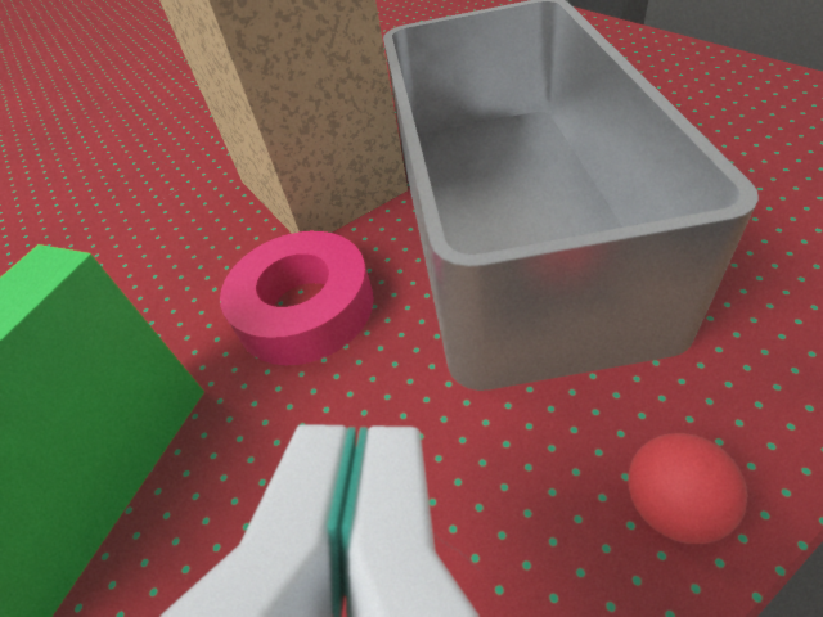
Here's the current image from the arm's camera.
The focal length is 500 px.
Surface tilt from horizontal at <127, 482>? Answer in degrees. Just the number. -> 90
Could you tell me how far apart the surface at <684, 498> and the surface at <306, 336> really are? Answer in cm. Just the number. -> 13.6
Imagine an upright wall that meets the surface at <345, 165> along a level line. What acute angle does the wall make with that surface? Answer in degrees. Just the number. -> 0
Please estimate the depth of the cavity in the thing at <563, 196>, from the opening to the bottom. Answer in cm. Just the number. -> 6.1
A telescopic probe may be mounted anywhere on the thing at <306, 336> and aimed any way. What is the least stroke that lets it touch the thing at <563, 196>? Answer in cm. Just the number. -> 2.7
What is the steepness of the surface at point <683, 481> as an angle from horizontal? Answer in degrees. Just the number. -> 25
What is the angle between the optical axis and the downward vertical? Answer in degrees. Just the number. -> 42
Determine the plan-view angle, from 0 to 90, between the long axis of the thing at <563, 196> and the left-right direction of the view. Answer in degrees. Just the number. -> 83
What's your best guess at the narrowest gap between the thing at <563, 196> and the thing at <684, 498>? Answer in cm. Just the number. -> 3.7
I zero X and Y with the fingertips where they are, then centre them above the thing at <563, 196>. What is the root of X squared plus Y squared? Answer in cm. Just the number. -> 16.6
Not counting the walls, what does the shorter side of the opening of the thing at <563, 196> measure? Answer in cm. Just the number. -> 8.7
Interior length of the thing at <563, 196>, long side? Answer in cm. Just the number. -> 17.9
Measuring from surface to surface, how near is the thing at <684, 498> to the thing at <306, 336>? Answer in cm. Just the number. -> 11.4
